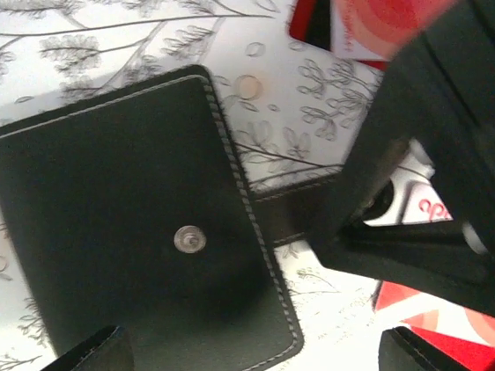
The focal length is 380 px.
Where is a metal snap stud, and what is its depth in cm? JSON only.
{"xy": [188, 237], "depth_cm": 12.5}
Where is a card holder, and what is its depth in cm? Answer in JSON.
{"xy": [130, 220], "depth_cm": 12.3}
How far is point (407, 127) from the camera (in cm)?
7.7
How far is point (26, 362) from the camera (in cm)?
13.6
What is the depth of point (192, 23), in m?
0.133
